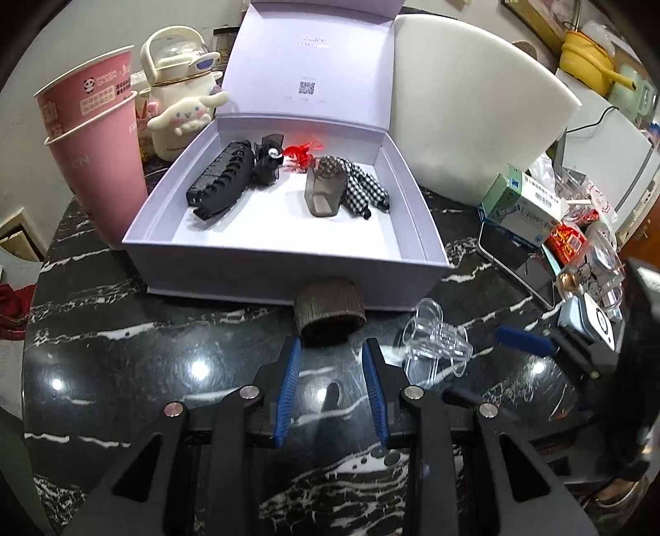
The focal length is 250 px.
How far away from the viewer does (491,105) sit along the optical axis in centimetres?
20.3

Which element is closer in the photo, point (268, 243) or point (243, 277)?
point (243, 277)

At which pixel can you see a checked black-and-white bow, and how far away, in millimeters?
(365, 188), 262 millimeters

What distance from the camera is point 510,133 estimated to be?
0.218 meters

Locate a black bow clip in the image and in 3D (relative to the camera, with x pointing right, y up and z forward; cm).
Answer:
[266, 163], at (-6.5, 12.0, 23.8)

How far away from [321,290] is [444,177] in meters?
0.262

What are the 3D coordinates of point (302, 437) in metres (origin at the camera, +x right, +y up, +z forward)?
(-0.016, -0.098, 0.134)

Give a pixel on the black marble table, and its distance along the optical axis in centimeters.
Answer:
(124, 371), 12.9 centimeters

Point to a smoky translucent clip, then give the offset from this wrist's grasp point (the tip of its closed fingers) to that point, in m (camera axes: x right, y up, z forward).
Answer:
(324, 192), offset (-0.004, 0.114, 0.092)

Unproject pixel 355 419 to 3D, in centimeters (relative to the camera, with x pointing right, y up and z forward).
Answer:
(1.7, -9.1, 14.5)

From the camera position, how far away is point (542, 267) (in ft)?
0.927

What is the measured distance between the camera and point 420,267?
0.156 metres

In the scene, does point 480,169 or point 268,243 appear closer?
point 268,243

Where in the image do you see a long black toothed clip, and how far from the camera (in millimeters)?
(221, 186), 211 millimeters

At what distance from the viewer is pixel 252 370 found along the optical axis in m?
0.153

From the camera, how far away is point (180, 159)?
0.612 feet

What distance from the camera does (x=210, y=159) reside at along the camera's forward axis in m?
0.259

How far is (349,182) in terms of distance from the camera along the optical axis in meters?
0.249

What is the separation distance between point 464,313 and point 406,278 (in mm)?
92

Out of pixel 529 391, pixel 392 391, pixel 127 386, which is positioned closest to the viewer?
pixel 392 391

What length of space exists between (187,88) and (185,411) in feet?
1.017

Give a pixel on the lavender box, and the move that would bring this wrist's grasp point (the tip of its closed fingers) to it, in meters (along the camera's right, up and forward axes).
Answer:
[289,272], offset (-0.024, 0.039, 0.025)

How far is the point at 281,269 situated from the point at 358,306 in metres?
0.052
